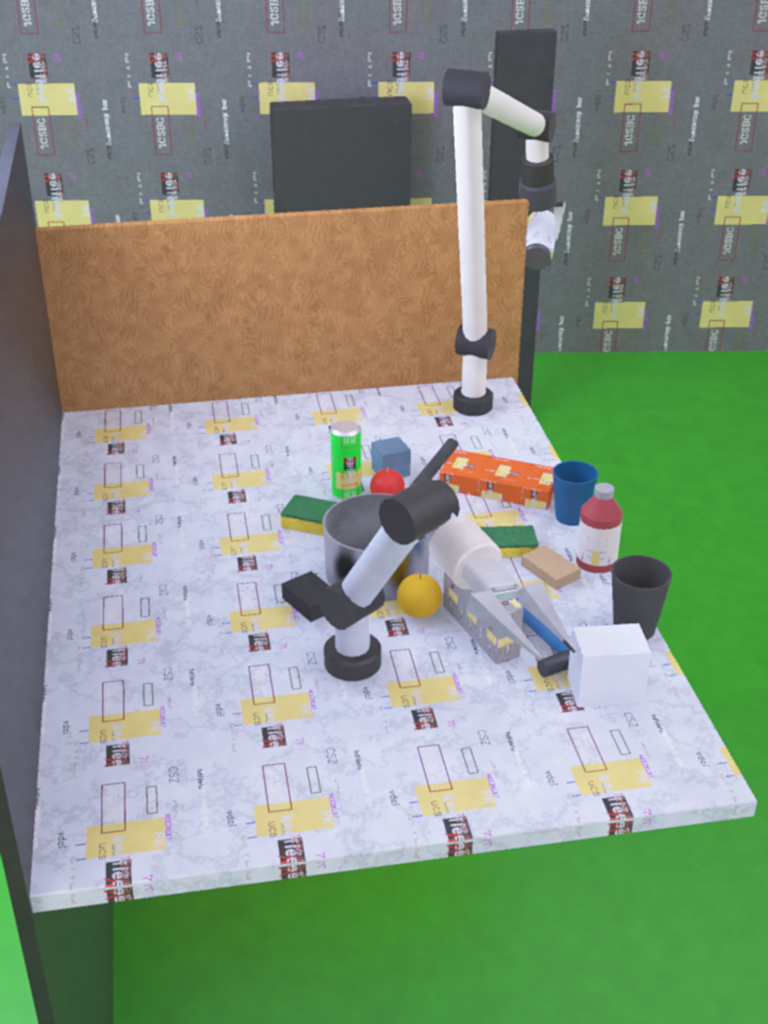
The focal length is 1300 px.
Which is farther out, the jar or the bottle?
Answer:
The jar.
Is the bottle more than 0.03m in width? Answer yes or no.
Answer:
Yes.
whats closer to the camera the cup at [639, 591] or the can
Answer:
The cup.
